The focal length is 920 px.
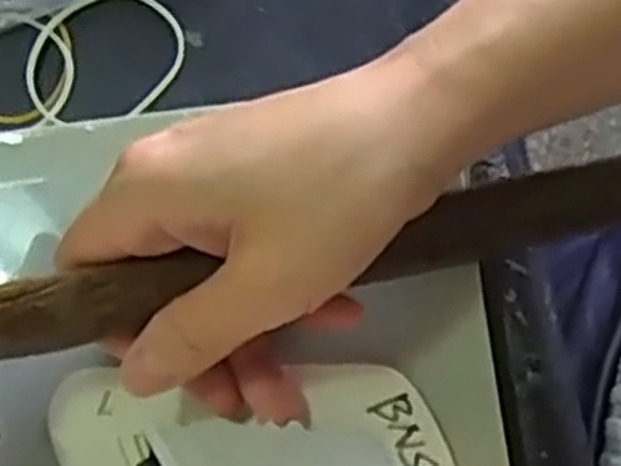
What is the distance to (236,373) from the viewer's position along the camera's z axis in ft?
0.905

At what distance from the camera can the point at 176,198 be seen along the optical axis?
9.53 inches

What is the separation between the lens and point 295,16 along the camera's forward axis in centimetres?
34.2

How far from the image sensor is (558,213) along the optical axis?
289 millimetres

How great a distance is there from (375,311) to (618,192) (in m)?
0.086

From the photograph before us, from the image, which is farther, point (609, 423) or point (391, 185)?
point (609, 423)

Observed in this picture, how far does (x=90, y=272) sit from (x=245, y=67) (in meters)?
0.114

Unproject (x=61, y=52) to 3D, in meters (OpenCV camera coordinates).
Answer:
(-0.091, -0.065, 0.338)

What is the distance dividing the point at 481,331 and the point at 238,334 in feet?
0.297

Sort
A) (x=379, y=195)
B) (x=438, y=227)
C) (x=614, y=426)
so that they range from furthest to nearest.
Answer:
(x=614, y=426), (x=438, y=227), (x=379, y=195)

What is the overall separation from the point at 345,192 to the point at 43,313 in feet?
0.298

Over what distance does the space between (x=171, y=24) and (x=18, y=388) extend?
14.2cm

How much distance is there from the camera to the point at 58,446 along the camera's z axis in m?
0.286

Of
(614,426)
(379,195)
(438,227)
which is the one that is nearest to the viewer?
(379,195)

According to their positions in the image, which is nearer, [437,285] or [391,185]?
[391,185]

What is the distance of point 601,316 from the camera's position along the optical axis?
414 mm

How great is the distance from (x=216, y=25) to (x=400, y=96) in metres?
0.125

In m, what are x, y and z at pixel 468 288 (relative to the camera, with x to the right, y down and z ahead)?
(0.051, 0.018, 0.298)

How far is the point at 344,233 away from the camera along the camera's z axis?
236mm

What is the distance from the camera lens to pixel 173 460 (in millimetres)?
262

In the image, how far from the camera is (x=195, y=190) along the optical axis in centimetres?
24.0

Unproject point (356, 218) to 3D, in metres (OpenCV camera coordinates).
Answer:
(0.012, -0.003, 0.236)

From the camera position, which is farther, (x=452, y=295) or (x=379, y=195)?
(x=452, y=295)
